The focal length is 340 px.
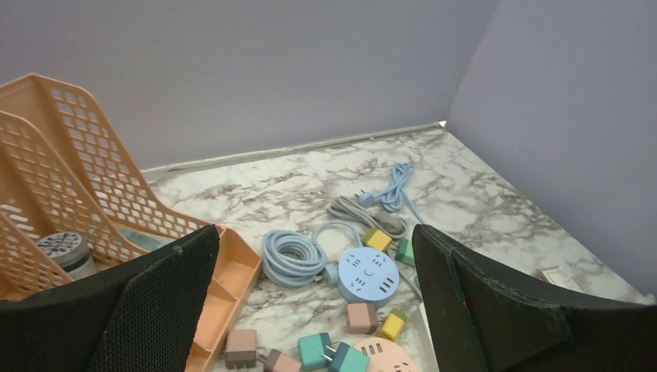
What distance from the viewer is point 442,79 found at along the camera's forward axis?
37.81 inches

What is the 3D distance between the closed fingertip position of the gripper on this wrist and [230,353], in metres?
0.39

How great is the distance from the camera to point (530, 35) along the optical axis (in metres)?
0.81

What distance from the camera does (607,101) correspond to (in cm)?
70.3

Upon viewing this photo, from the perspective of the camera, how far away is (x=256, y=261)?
56.2 centimetres

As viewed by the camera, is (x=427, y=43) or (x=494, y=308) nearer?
(x=494, y=308)

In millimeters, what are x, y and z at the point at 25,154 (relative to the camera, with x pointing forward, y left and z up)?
(398, 367, 43)

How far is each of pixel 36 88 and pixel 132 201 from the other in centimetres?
19.6

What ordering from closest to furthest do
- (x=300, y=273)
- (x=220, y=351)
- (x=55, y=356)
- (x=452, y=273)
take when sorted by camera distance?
(x=55, y=356), (x=452, y=273), (x=220, y=351), (x=300, y=273)

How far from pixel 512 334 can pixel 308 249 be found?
52.6 cm

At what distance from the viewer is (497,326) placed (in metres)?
0.08

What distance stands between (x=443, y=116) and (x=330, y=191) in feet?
1.80

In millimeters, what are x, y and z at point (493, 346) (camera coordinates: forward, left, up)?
(79, -39, -37)

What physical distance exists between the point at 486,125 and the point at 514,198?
0.25m

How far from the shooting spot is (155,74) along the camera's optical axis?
60.4cm

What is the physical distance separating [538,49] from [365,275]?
692mm

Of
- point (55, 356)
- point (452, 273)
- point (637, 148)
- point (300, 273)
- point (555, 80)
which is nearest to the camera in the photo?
point (55, 356)

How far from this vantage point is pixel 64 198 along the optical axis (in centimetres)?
44.2

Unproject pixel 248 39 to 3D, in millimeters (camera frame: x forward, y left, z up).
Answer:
(636, 159, 286)

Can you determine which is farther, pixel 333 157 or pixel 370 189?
pixel 333 157

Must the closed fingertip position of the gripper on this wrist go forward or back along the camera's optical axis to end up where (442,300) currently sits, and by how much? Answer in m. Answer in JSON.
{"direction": "back", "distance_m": 0.035}

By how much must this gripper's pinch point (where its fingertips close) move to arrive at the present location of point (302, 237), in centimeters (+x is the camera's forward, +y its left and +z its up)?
(45.1, 4.5, -6.6)

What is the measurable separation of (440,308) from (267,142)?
2.474 feet

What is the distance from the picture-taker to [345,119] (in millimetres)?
896

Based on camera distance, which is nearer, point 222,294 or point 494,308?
point 494,308

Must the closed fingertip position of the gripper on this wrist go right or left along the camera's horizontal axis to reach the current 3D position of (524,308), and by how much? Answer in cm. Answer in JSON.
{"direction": "right", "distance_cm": 4.6}

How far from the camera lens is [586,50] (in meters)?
0.71
